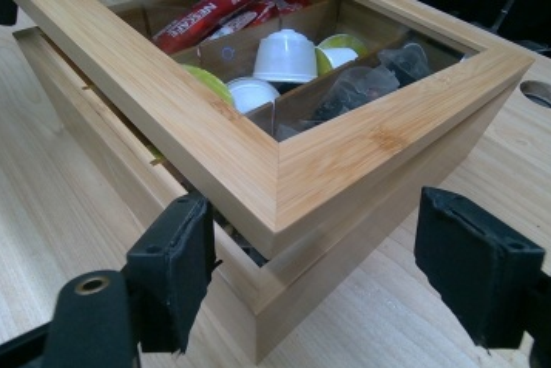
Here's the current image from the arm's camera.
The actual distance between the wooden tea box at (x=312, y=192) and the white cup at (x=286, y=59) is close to 15.8 cm.
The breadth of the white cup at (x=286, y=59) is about 3.9 cm.
